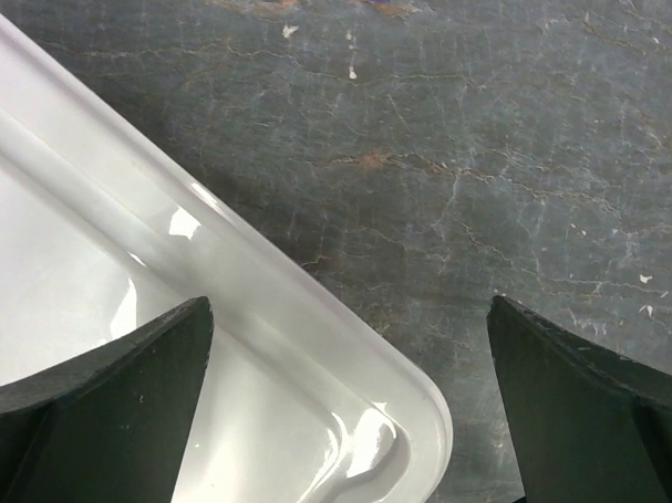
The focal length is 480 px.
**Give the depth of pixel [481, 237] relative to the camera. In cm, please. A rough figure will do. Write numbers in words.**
Thirty-three centimetres.

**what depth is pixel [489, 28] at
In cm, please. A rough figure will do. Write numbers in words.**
Thirty-two centimetres.

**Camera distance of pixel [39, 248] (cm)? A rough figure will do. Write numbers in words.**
Seventeen centimetres.

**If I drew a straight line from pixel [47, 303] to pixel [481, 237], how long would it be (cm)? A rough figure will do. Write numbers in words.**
Twenty-six centimetres.

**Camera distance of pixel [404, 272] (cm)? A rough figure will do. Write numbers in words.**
Thirty-two centimetres.

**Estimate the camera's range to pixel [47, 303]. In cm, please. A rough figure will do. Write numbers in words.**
Seventeen centimetres.

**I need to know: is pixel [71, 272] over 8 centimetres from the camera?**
Yes.

